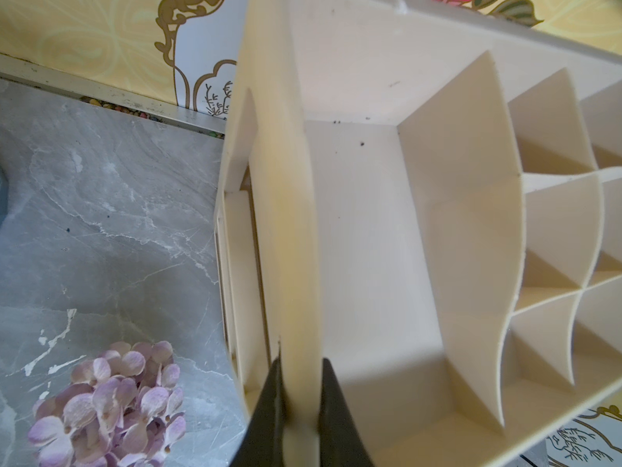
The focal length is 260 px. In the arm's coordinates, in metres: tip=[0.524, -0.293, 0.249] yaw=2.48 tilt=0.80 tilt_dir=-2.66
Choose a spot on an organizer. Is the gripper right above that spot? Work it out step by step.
Organizer: at (427, 243)
Going straight down, the gripper lands at: (246, 339)
Offset right in the picture: about 0.104 m
Offset up in the picture: about 0.057 m
Picture right, in the arm's axes = (cos(yaw), sin(yaw)) = (cos(2.48), sin(2.48)) = (-0.789, 0.614)
Picture up, in the arm's axes = (-sin(yaw), cos(yaw)) = (-0.614, -0.789)
Move = offset right * picture right + offset up * picture up = 0.104 * (-0.789, 0.614) + 0.057 * (-0.614, -0.789) = (-0.117, 0.019) m
Target = tip + move = (0.524, -0.293) + (-0.117, 0.019) = (0.407, -0.274) m
Length of the move = sqrt((-0.117)^2 + 0.019^2) = 0.119 m
Lined up (within 0.02 m)? 0.119 >= 0.02, so no
